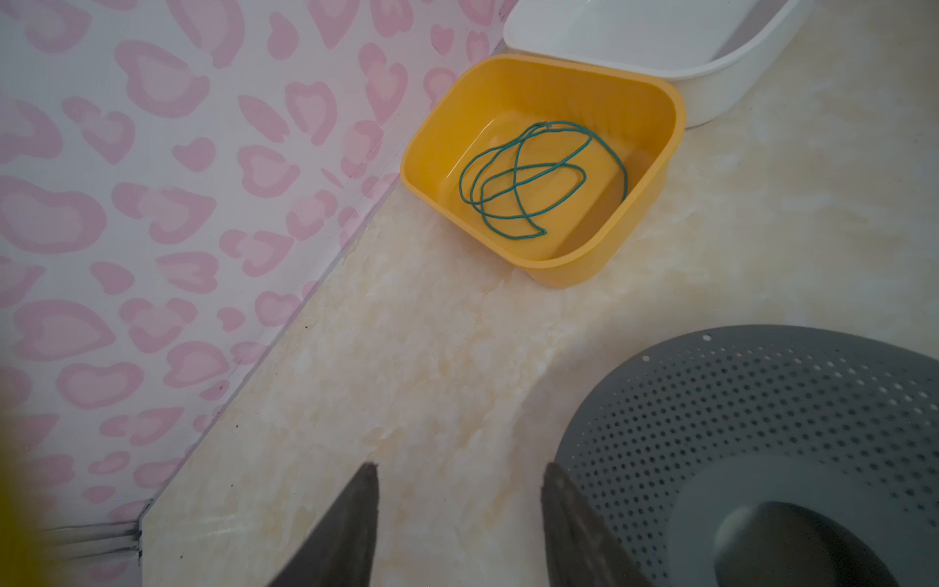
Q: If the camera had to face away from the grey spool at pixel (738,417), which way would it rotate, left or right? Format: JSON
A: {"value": "left"}
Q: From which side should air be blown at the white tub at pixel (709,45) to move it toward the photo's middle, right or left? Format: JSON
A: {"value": "right"}
